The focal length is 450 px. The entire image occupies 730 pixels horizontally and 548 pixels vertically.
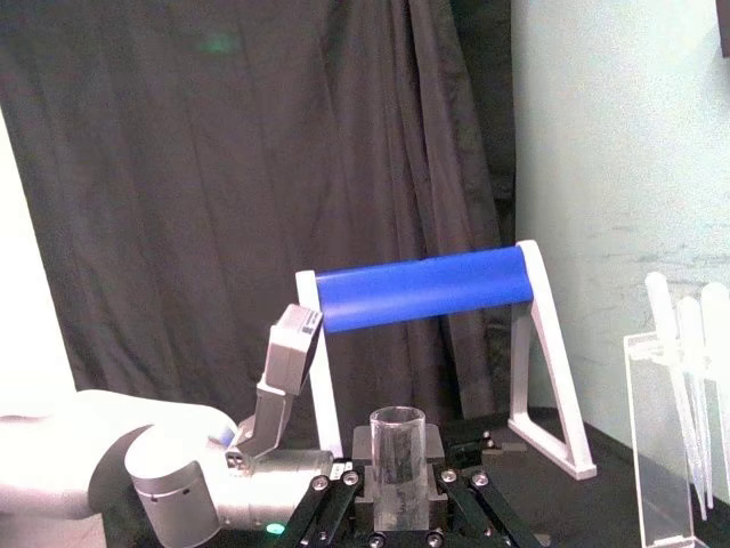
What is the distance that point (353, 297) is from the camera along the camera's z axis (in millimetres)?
512

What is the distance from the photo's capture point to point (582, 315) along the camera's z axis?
1.10 meters

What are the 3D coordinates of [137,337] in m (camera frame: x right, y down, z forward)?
(-0.656, 0.158, 1.261)

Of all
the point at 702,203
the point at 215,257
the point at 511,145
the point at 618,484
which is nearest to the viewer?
the point at 618,484

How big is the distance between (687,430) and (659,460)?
0.110 ft

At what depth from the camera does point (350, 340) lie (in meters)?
1.11

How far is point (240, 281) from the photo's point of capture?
3.976ft

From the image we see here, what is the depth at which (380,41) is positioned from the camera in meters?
1.08

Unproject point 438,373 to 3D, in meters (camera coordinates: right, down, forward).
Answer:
(0.154, 0.206, 1.002)

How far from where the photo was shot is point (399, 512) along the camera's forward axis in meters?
0.15

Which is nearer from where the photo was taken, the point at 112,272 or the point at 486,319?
the point at 486,319

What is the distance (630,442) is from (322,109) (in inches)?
42.51

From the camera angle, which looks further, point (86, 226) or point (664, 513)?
point (86, 226)

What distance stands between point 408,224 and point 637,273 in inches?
18.85

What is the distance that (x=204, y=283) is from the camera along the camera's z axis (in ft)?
4.02

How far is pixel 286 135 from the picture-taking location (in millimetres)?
1176

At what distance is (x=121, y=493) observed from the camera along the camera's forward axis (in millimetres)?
371

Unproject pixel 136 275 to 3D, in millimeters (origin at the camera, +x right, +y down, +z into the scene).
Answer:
(-654, -16, 1252)

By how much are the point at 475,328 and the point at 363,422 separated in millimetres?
426

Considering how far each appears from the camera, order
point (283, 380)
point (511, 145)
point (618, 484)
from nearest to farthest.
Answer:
1. point (283, 380)
2. point (618, 484)
3. point (511, 145)

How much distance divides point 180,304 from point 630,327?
1.11 meters

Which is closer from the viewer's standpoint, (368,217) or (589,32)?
(589,32)

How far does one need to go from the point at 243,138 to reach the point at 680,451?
1.14 meters
